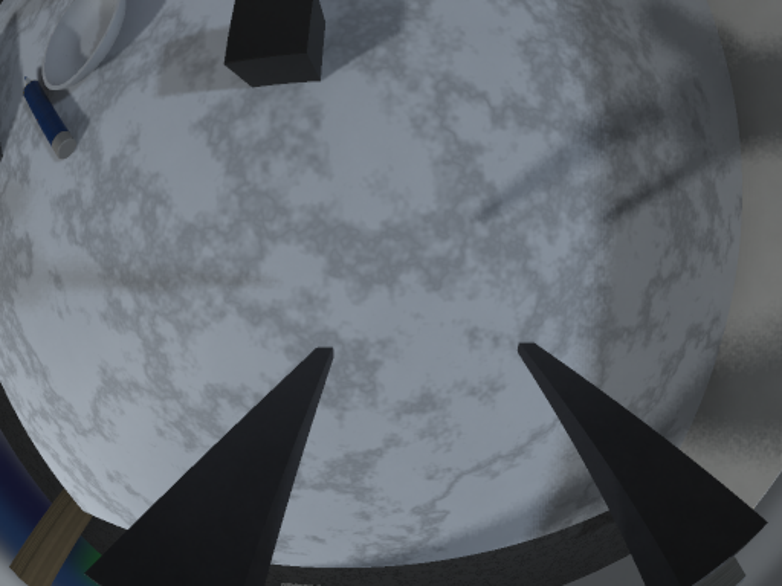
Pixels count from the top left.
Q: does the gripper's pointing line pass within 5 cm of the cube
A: no
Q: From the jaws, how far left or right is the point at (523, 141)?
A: My estimate is 5.4 cm right.
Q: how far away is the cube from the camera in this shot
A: The camera is 9.1 cm from the cube.
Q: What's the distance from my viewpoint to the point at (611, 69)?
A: The depth is 12.6 cm.
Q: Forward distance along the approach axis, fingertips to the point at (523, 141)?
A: About 6.5 cm.
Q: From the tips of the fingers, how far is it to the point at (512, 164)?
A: I'd put it at 10.5 cm.
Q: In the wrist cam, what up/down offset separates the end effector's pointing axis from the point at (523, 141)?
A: Estimate: 8.1 cm up.
